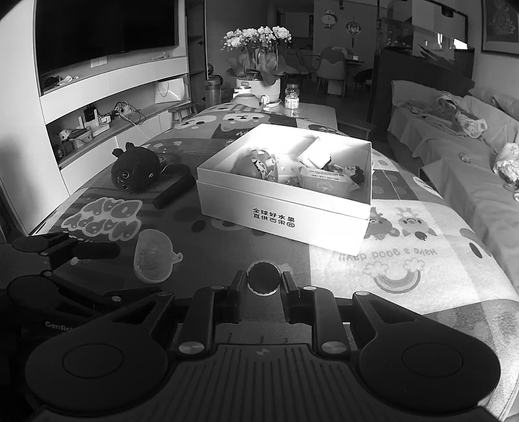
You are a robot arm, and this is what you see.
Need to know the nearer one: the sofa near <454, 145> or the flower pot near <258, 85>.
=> The sofa
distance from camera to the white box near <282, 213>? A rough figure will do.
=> 256 millimetres
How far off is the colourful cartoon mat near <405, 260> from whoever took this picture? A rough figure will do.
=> 235 millimetres
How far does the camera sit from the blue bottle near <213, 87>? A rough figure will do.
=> 845 millimetres
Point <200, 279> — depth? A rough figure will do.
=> 230 millimetres
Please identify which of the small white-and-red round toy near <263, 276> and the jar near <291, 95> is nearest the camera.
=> The small white-and-red round toy
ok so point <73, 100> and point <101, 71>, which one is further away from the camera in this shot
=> Point <101, 71>
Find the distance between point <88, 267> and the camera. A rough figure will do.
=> 232 millimetres
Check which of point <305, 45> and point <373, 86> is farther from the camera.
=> Point <305, 45>
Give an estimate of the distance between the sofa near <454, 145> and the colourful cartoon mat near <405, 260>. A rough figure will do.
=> 1052 millimetres
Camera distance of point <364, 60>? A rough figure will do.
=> 3423 millimetres
